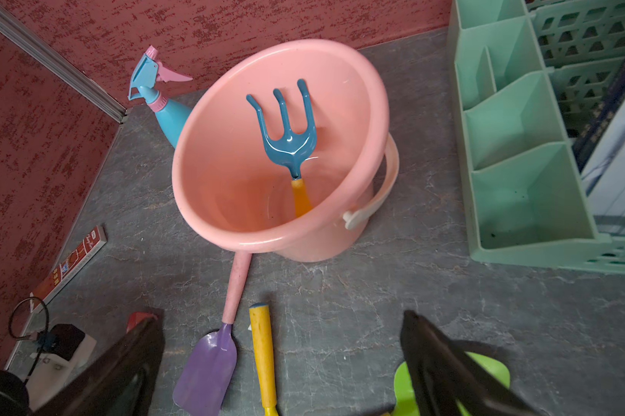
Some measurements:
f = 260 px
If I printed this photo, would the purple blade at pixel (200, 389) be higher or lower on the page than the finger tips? Lower
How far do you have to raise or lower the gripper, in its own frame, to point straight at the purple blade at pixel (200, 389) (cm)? Down: 27.8 centimeters
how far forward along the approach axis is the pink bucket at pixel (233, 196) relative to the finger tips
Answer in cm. 22.7 centimeters
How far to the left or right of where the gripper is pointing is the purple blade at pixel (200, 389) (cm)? Left: 10.2 centimeters
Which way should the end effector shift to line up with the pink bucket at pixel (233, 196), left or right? Left
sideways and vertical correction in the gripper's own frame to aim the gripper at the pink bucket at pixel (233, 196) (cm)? Left: 6.0 centimeters, down: 7.0 centimeters
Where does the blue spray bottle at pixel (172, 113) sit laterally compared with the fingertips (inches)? Left: 7.1 inches
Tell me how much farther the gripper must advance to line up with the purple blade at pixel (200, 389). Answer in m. 0.122 meters
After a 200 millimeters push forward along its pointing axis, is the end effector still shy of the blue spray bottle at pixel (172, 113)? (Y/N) Y
